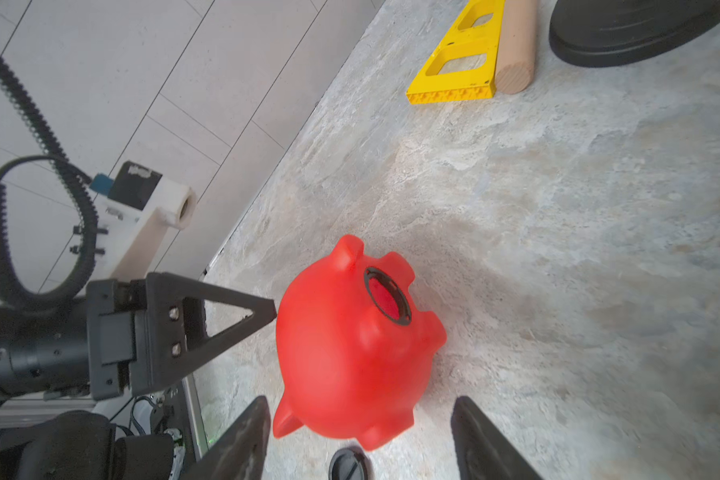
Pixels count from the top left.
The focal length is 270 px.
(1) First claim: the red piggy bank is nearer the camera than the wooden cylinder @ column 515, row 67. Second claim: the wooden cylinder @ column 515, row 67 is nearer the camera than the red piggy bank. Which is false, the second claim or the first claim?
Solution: The second claim
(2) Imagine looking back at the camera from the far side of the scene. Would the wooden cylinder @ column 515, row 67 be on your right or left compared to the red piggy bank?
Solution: Left
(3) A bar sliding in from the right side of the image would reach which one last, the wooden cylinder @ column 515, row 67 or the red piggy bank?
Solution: The red piggy bank
